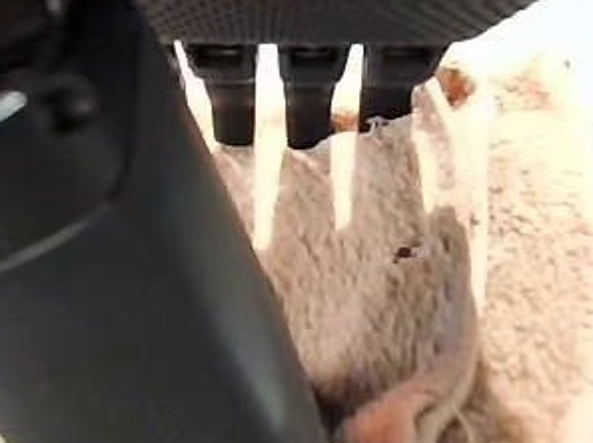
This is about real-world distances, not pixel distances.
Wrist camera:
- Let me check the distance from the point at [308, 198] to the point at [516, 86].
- approx. 5.6 centimeters
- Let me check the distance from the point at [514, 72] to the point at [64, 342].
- approx. 11.8 centimeters
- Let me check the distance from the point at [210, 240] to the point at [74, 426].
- approx. 2.9 centimeters
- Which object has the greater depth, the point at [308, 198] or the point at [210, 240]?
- the point at [308, 198]
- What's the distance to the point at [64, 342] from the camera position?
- approx. 6.6 centimeters
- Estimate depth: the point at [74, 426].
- approx. 7.5 centimeters
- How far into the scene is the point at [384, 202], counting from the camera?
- approx. 12.6 centimeters
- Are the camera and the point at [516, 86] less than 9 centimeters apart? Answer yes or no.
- no
